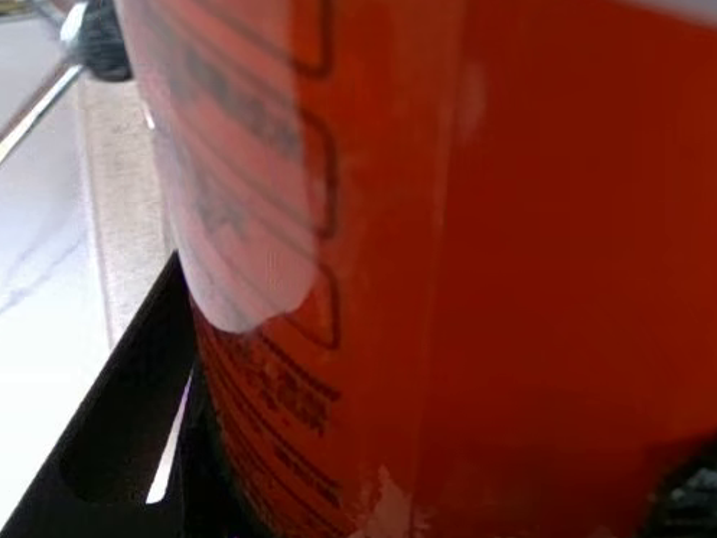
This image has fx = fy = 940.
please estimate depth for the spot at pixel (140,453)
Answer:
8.5 cm
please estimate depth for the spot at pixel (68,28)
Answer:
40.2 cm
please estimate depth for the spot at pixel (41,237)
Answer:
56.4 cm
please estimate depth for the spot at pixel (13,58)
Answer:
49.9 cm
